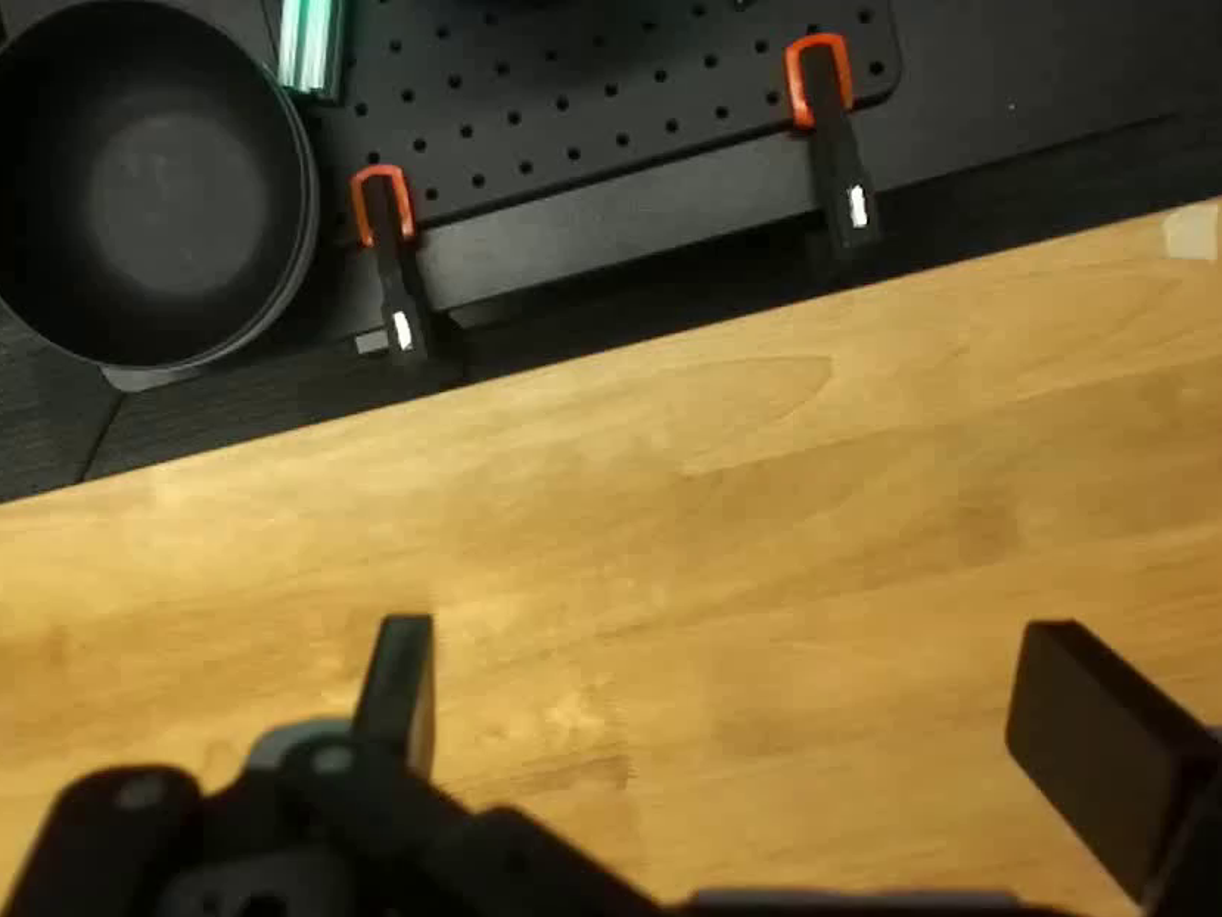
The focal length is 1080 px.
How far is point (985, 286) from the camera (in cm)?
52.0
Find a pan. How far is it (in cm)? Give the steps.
Location: (158, 190)
Edge pixels: (11, 312), (260, 63)
Size in pixels = √((260 − 11)² + (312 − 63)²) = 352 px
Physical size ≈ 17.7 cm
Depth = focal length × physical size ÷ size in pixels = 1080 × 17.7 ÷ 352 = 54.3 cm
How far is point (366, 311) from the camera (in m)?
0.59
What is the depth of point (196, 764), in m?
0.61
